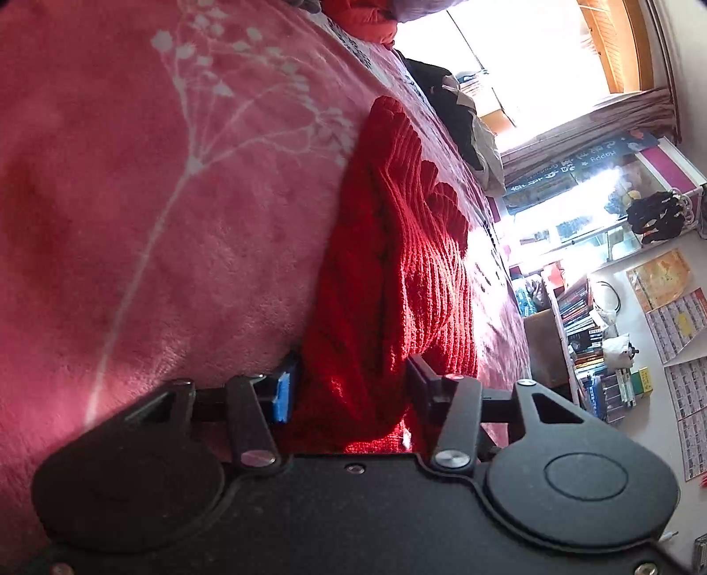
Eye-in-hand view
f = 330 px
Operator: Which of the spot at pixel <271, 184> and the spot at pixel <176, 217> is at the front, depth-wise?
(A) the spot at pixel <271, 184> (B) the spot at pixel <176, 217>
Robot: B
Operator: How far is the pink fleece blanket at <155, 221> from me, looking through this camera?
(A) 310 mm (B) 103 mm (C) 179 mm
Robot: B
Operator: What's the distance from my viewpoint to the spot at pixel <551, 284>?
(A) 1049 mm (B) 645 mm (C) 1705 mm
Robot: C
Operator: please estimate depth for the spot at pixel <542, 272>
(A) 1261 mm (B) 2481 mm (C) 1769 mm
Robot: C
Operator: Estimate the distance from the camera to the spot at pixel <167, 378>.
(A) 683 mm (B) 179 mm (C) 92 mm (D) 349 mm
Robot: C
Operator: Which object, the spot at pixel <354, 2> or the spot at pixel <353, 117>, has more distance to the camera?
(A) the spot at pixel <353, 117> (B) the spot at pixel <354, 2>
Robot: B
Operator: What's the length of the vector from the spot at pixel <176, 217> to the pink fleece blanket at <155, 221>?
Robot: 10 mm.
